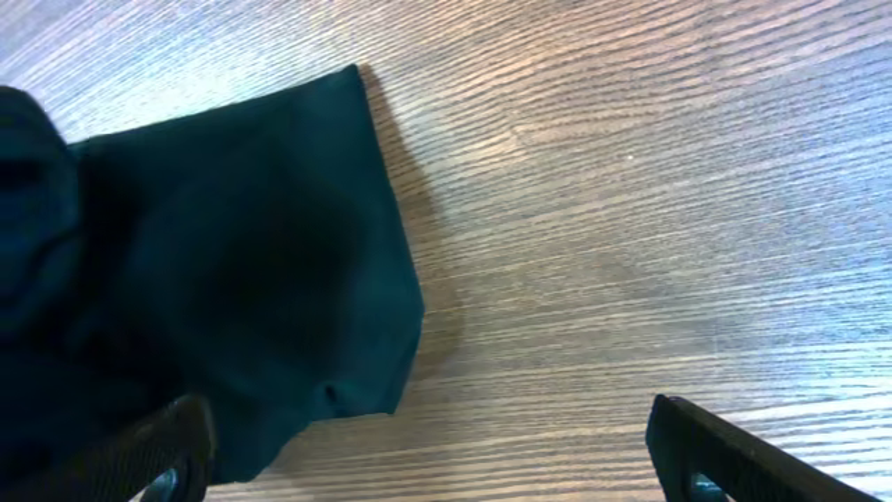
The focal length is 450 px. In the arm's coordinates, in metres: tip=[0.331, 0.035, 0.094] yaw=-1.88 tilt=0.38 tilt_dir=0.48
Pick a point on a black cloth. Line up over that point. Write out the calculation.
Black cloth: at (209, 278)
Where the gripper would land: (509, 292)
Offset right in the picture ≈ -0.128 m
Offset up in the picture ≈ 0.004 m
Picture right, in the arm's axes = (cos(yaw), sin(yaw)) = (cos(-1.88), sin(-1.88)) = (-0.304, -0.953)
Picture up, in the arm's axes = (-sin(yaw), cos(yaw)) = (0.953, -0.304)
Move = offset right × picture right + offset up × picture up = -0.128 × (-0.304, -0.953) + 0.004 × (0.953, -0.304) = (0.043, 0.121) m
Target = tip + move = (0.331, 0.035) + (0.043, 0.121) = (0.374, 0.156) m
Distance to move = √(0.043² + 0.121²) = 0.128 m
Lined up before moving (within 0.02 m)? 0.128 ≥ 0.02, so no
